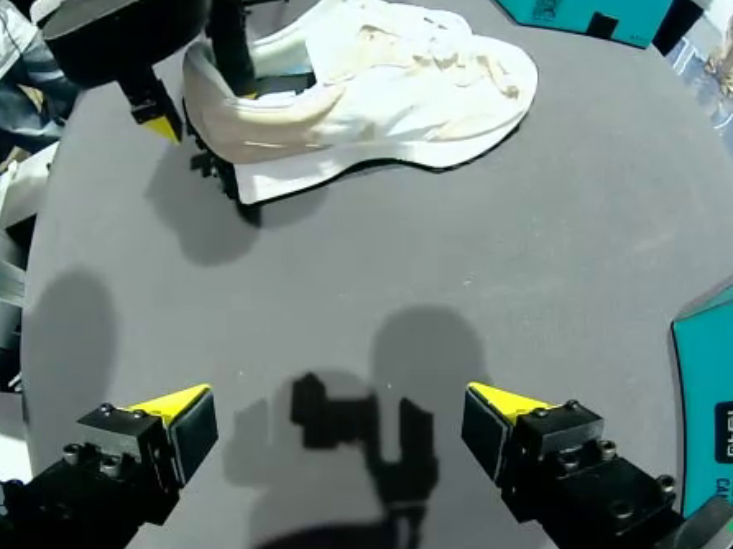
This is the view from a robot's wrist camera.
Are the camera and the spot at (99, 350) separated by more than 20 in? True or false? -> False
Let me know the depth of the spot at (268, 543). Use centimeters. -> About 17.9 cm
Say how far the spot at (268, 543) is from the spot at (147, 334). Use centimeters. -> About 17.8 cm
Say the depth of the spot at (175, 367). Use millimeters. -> About 217 mm
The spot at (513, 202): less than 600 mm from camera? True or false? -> True
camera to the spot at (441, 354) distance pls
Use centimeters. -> About 22.2 cm
